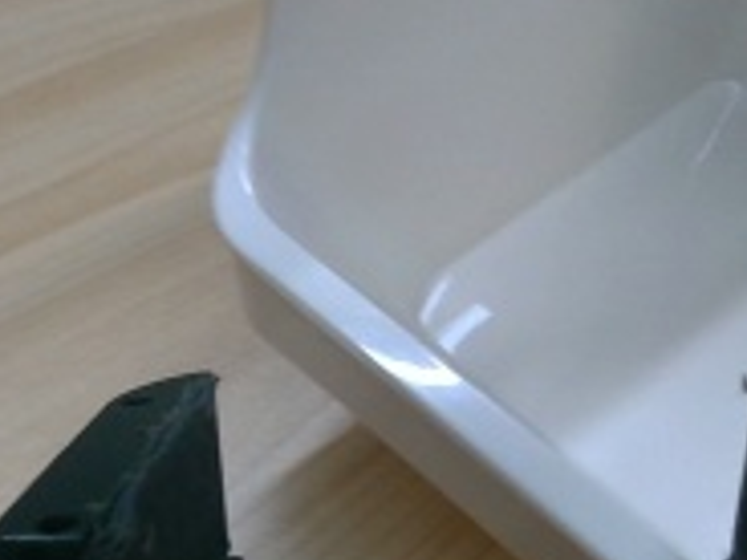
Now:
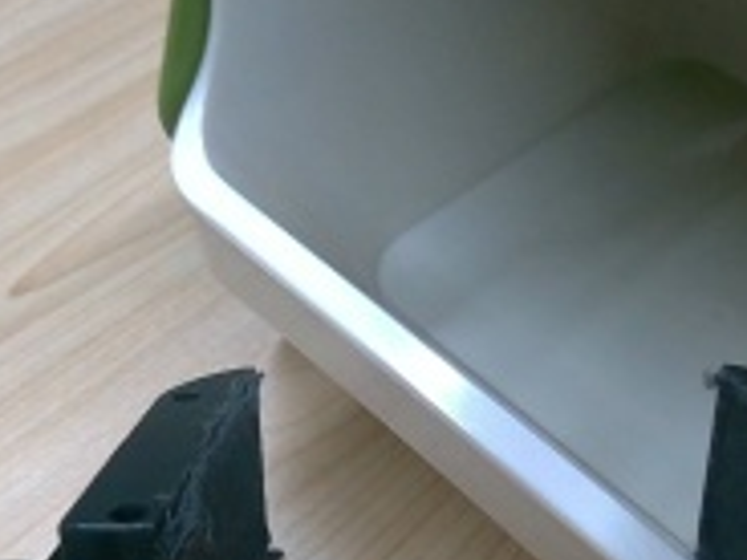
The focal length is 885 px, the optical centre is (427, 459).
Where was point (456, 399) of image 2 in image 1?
moved
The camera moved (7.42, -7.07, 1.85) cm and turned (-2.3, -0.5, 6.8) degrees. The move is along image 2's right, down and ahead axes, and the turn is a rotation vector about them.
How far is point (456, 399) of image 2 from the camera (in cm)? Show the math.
In image 1: it moved, so can't triangulate
Depth ≈ 11.1 cm
